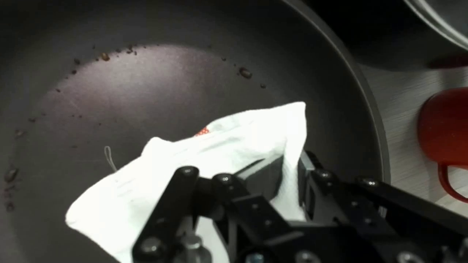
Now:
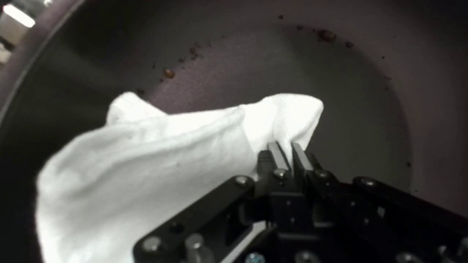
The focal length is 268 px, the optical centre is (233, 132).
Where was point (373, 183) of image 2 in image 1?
on the gripper
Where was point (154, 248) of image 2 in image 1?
on the gripper
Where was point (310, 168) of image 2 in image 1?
on the gripper
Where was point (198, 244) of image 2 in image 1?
on the gripper
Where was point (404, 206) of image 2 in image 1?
on the gripper
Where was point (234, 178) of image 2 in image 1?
on the gripper
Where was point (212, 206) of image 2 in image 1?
on the gripper
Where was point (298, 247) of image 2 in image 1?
on the gripper
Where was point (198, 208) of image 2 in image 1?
on the gripper
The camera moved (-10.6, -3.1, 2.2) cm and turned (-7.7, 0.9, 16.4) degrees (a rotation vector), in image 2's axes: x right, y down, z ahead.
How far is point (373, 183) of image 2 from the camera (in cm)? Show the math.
Match in image 1: it moves with the camera, so can't triangulate
Estimated depth: about 12.0 cm
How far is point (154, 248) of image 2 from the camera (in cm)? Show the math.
Match in image 1: it moves with the camera, so can't triangulate
Estimated depth: about 8.4 cm
